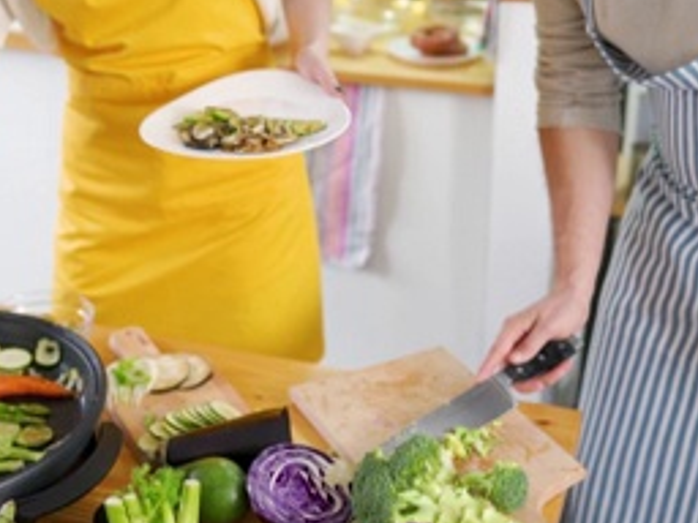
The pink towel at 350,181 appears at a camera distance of 323cm.
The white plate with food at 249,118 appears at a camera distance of 221cm.
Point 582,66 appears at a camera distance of 205cm.
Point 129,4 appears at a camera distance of 229cm.
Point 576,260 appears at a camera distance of 203cm.
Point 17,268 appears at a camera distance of 360cm.
